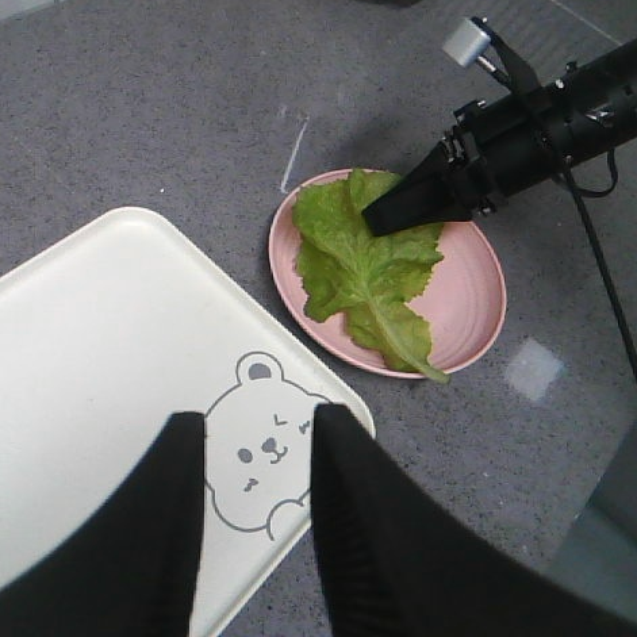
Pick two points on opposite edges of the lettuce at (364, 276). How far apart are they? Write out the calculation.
Physical span ~ 10.2 cm
Edge pixels: (302, 279), (431, 274)
Span in pixels = sqrt((431 - 302)**2 + (279 - 274)**2) = 129 px
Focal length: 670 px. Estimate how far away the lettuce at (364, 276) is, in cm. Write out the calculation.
Depth = focal length * physical span / span in pixels = 670 * 10.2 / 129 = 53.0 cm
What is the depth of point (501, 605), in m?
0.063
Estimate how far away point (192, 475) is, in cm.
9.3
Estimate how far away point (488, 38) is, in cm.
42.3
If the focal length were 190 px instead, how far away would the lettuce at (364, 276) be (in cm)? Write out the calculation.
Depth = focal length * physical span / span in pixels = 190 * 10.2 / 129 = 15.0 cm
